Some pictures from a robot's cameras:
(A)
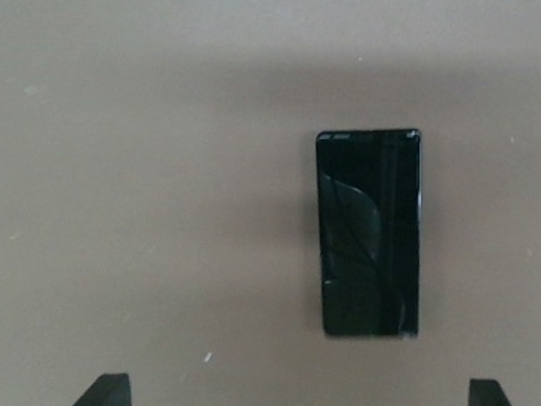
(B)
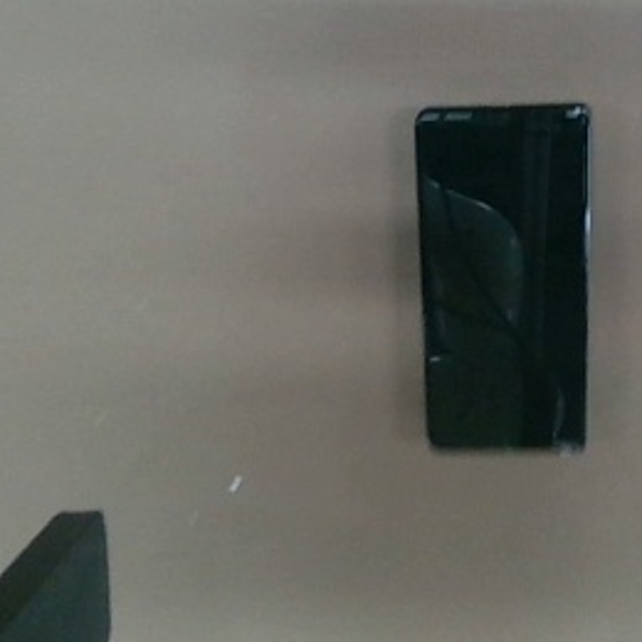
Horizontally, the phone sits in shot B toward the right.
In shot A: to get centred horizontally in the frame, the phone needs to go left.
